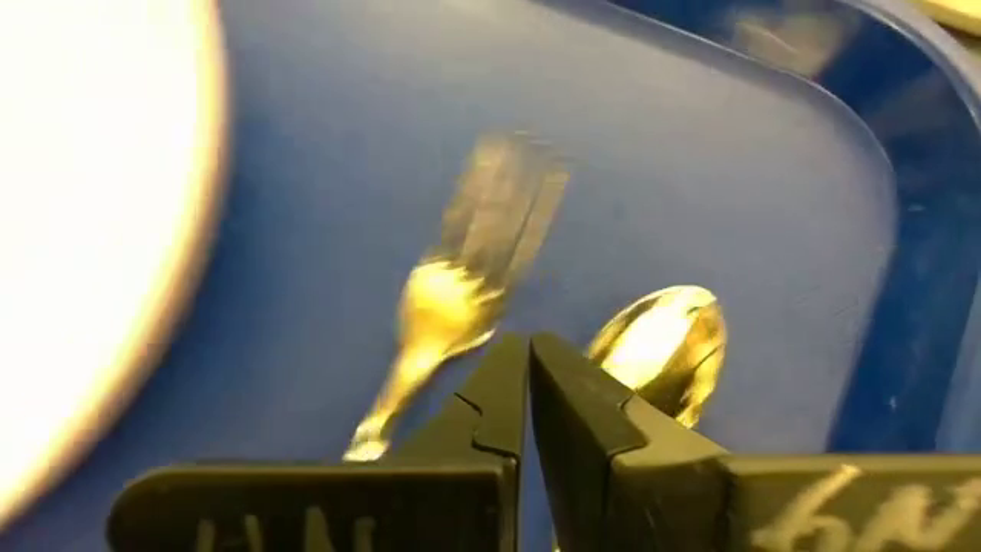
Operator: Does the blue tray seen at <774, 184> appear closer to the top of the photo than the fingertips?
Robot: yes
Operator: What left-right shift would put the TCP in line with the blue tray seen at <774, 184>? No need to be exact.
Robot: right: 77 mm
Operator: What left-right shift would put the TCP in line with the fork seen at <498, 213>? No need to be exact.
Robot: left: 8 mm
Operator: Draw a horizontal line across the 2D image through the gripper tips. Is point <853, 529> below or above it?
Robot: below
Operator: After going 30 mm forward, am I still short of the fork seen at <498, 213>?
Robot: yes
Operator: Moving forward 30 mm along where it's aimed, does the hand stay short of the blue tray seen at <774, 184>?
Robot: yes
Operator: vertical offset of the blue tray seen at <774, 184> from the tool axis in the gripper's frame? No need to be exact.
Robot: up: 27 mm
